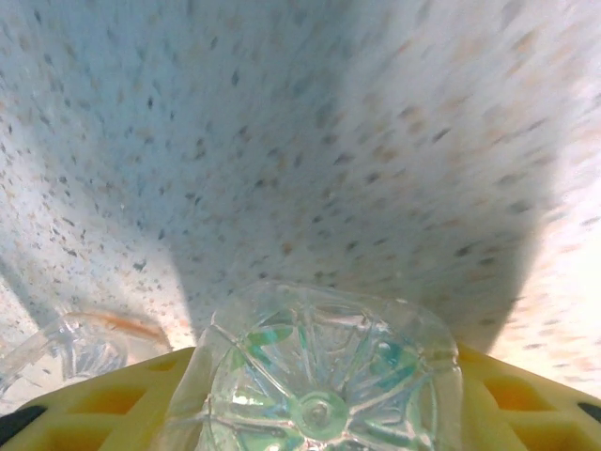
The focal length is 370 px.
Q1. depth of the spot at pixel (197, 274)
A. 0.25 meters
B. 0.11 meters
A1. B. 0.11 meters

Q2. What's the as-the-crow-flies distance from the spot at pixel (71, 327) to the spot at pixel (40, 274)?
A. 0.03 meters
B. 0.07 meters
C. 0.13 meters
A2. A. 0.03 meters

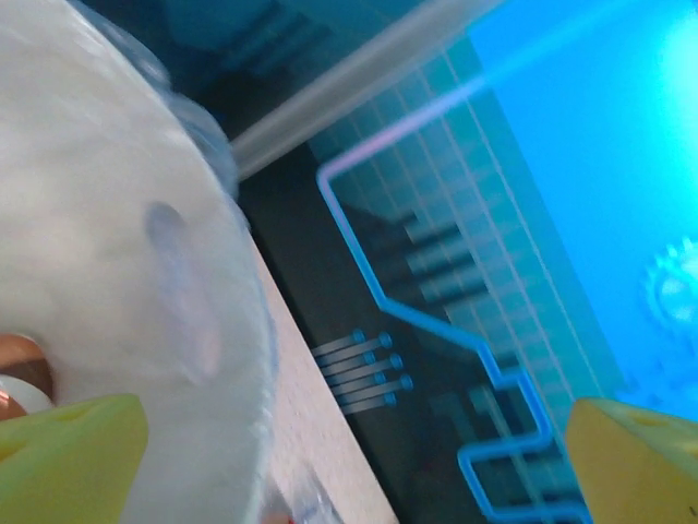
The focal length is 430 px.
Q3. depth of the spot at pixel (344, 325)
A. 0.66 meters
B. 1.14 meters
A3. A. 0.66 meters

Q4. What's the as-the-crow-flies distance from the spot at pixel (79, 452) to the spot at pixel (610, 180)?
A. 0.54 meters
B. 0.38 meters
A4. A. 0.54 meters

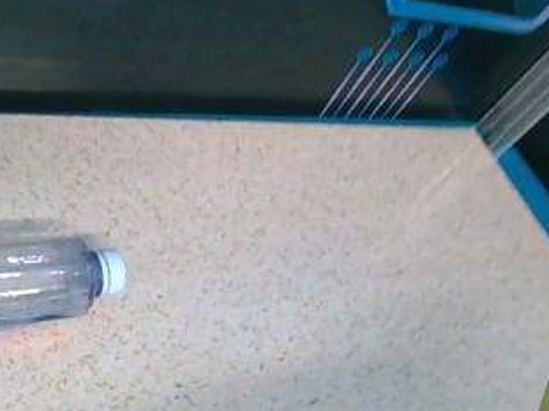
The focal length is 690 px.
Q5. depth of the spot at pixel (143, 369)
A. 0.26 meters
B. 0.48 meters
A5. B. 0.48 meters

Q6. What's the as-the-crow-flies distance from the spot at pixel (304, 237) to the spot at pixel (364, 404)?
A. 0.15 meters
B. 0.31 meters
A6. A. 0.15 meters

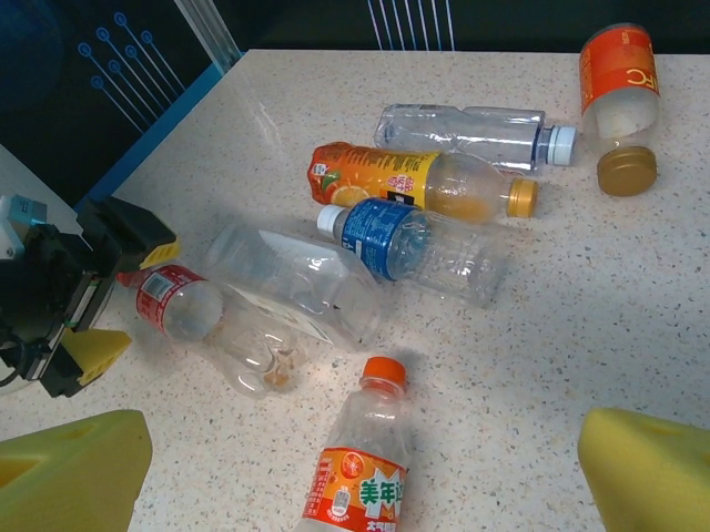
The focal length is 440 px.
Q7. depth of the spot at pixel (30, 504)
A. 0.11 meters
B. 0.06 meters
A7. B. 0.06 meters

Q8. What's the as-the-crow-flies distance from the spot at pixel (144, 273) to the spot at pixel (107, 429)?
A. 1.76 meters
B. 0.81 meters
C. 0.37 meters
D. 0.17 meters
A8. C. 0.37 meters

